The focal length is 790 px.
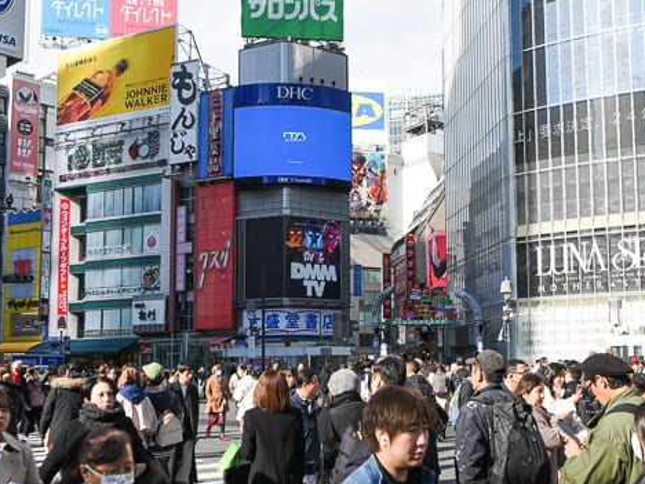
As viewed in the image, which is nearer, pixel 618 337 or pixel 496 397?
pixel 496 397

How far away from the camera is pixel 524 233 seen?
1966 inches

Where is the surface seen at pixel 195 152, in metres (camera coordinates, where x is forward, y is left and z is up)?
(57.10, 8.76, 6.17)

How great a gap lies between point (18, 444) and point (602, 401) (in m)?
4.01

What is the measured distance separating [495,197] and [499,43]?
10356mm

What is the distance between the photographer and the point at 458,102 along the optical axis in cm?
6769

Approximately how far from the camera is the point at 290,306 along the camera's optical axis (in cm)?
5412

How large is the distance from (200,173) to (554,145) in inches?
971

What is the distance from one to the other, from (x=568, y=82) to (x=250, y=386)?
38862 millimetres

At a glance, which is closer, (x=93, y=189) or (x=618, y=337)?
(x=618, y=337)

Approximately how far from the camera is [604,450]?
430 cm

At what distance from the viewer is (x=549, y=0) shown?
163ft

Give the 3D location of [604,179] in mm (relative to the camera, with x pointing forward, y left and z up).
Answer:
(47110, -17137, 3789)

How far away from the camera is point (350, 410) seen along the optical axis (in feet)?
25.7

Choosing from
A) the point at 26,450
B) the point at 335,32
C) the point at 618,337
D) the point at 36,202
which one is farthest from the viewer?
the point at 36,202

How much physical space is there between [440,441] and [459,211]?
49.3m

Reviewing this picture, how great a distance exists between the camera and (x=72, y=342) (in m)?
61.1

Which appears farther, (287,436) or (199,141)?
(199,141)

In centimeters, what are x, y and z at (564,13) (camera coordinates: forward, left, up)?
(4895, -1504, 1418)

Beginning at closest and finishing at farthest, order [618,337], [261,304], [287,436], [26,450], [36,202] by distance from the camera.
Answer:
[26,450], [287,436], [618,337], [261,304], [36,202]

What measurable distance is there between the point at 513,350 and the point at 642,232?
1085cm

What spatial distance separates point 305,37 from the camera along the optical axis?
64.5 meters

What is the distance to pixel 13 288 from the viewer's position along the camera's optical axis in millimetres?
68621
